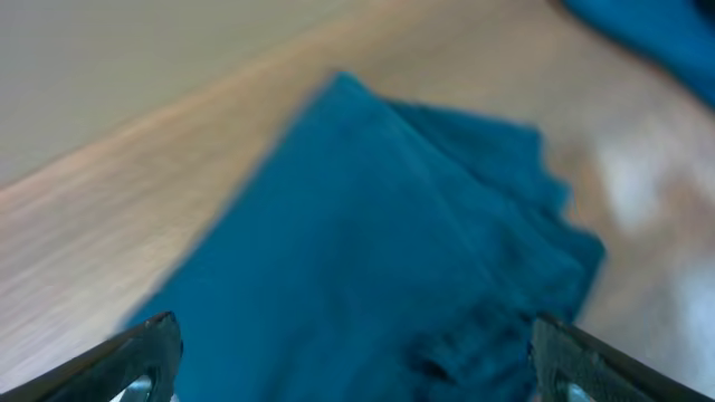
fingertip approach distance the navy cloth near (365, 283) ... 14.4 centimeters
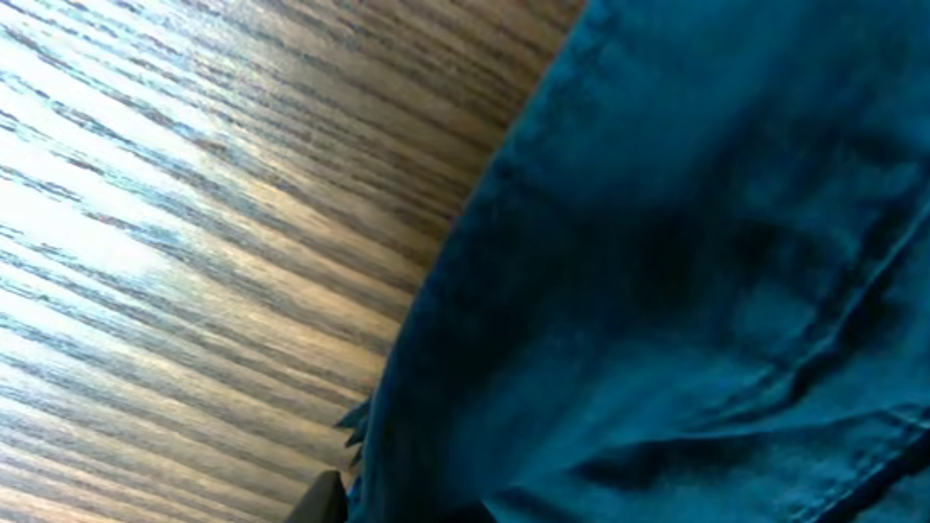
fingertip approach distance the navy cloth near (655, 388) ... 0.9 centimeters
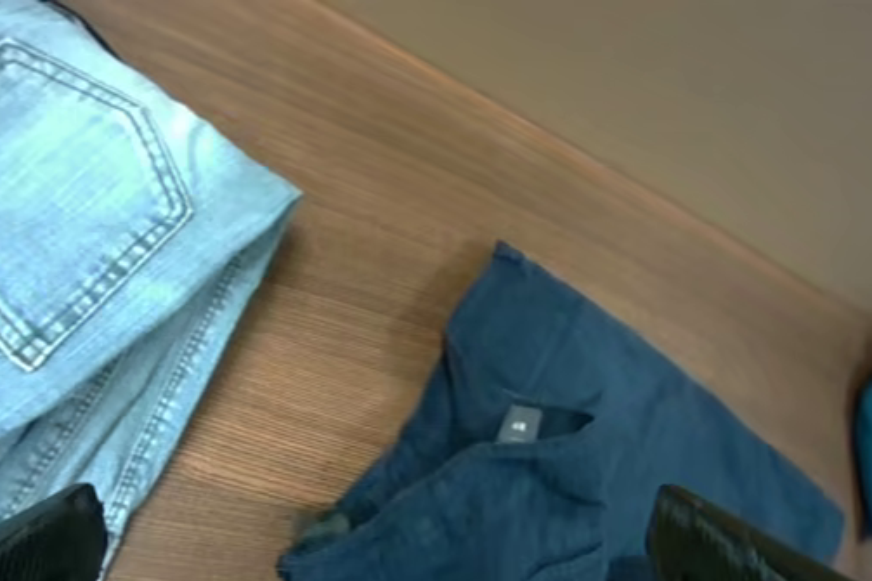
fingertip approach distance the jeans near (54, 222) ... 18.7 centimeters
